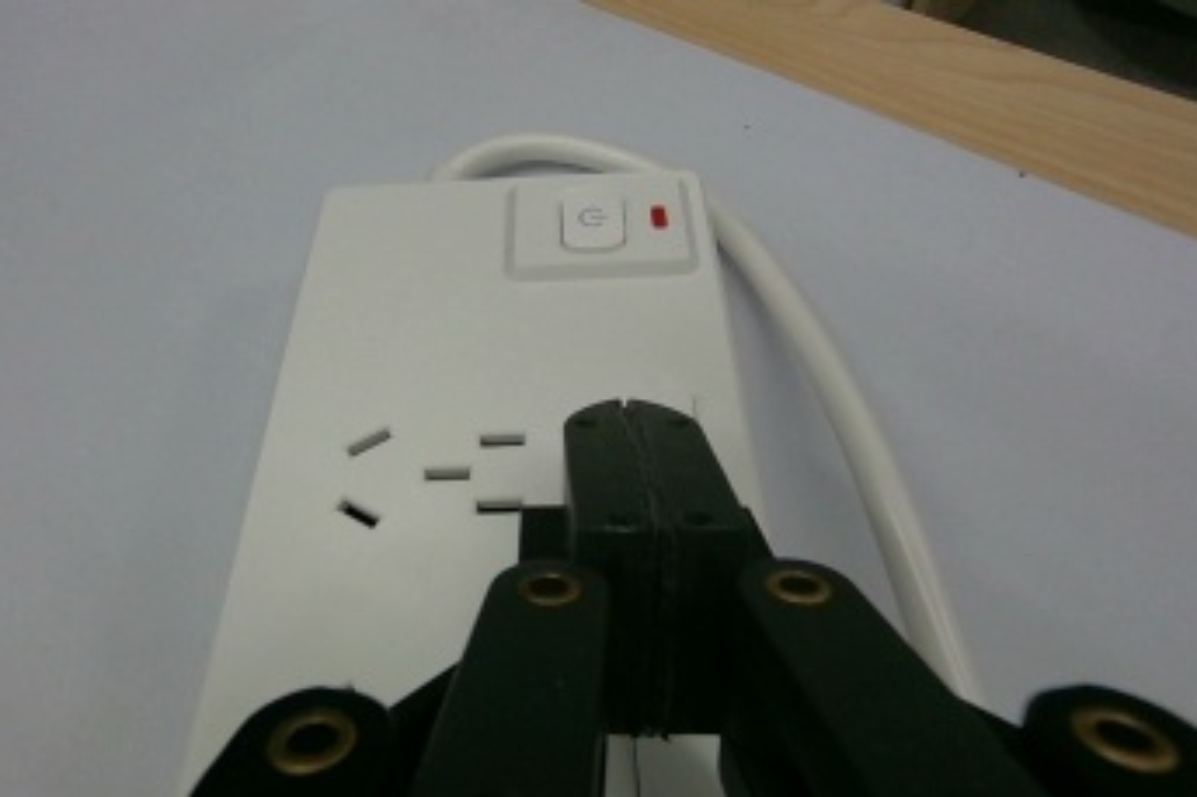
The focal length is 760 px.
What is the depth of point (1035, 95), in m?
0.250
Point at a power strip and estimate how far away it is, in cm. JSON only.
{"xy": [513, 301], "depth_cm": 14.8}
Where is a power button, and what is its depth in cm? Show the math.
Pixel: (593, 210)
Opposite edges: (561, 219), (624, 219)
Size in pixels = 624 - 561 = 63 px
Actual size: about 1.3 cm
Distance from the camera = focal length * actual size / size in pixels = 760 * 1.3 / 63 = 15.7 cm
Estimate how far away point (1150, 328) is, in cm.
16.8
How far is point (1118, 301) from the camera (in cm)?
17.4
